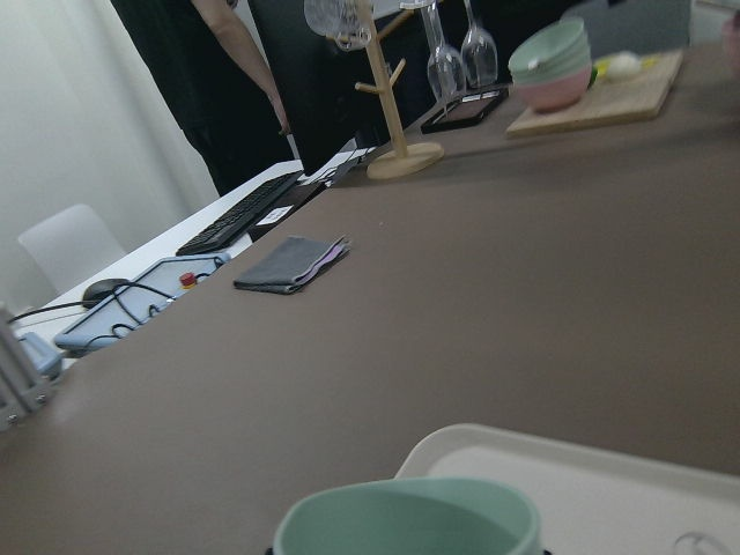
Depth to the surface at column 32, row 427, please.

roughly 57.1 centimeters

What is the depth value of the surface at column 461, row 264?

roughly 60.3 centimeters

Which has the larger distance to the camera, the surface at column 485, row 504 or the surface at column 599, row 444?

the surface at column 599, row 444

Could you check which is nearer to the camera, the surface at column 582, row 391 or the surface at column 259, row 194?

the surface at column 582, row 391

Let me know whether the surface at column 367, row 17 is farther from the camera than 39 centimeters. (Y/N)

Y

